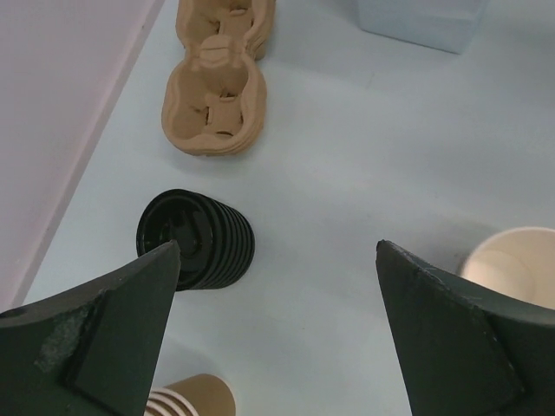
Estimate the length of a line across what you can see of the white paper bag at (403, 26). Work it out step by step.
Real size ≈ 11.4 cm
Endpoints: (361, 26), (476, 26)
Size in pixels = 476 − 361 = 115 px
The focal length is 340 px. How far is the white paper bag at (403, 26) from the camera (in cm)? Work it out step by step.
Distance from the camera = focal length × real size / size in pixels = 340 × 11.4 / 115 = 33.7 cm
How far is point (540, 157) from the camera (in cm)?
30.5
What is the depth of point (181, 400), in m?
0.27
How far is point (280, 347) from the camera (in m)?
0.34
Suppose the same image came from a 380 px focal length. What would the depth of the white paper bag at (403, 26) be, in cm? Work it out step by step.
Distance from the camera = focal length × real size / size in pixels = 380 × 11.4 / 115 = 37.7 cm
